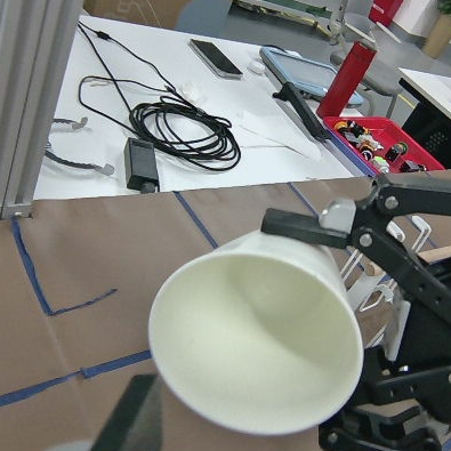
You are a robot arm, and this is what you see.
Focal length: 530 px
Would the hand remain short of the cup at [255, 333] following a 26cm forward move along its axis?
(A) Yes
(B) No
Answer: B
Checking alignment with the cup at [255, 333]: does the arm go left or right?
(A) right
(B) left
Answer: B
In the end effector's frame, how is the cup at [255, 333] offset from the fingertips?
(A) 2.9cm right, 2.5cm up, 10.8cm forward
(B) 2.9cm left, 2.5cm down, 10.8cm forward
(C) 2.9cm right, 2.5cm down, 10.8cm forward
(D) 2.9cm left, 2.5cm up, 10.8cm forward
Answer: B
